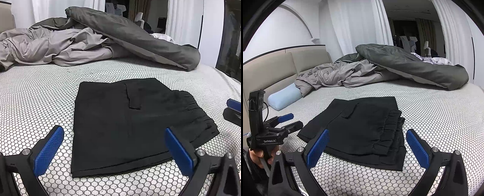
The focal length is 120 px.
range to the point at <35, 50>: 608 millimeters
distance camera to the point at <78, 57>: 680 millimeters
far object the point at <30, 62> vs the point at <183, 160>: the point at <30, 62>
camera-to-point at <70, 48> distance: 672 millimeters
the point at <100, 53> observed depth: 744 millimeters
Euclidean distance the point at <30, 62> to the point at <70, 48>: 323 millimeters
